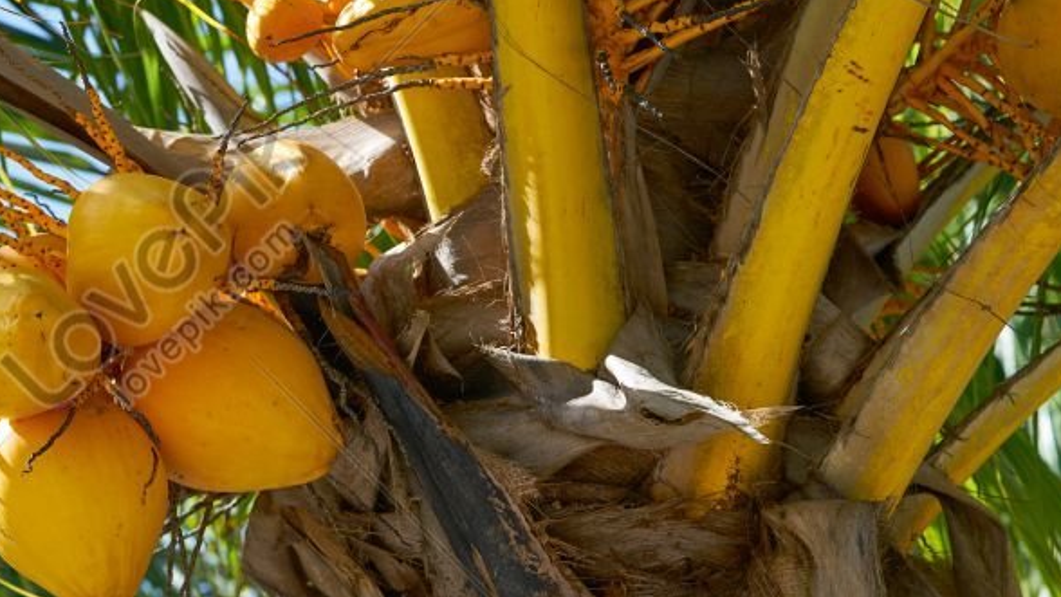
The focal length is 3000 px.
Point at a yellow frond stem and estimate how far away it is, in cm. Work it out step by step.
Position in the image: (444, 137)
Opposite edges: (430, 71), (457, 208)
Apparent span = √((457 - 430)² + (208 - 71)²) = 140 px
Actual span ≈ 15.6 cm
Distance = focal length · actual span / apparent span = 3000 · 15.6 / 140 = 334.3 cm
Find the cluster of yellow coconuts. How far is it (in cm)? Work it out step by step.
Position in the image: (148, 365)
Opposite edges: (8, 563), (304, 145)
Apparent span = √((304 - 8)² + (563 - 145)²) = 512 px
Actual span ≈ 50.8 cm
Distance = focal length · actual span / apparent span = 3000 · 50.8 / 512 = 297.7 cm
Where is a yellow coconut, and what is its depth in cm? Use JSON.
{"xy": [73, 502], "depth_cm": 295.1}
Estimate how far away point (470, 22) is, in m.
3.148
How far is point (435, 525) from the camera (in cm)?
311.8
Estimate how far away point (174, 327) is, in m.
2.949
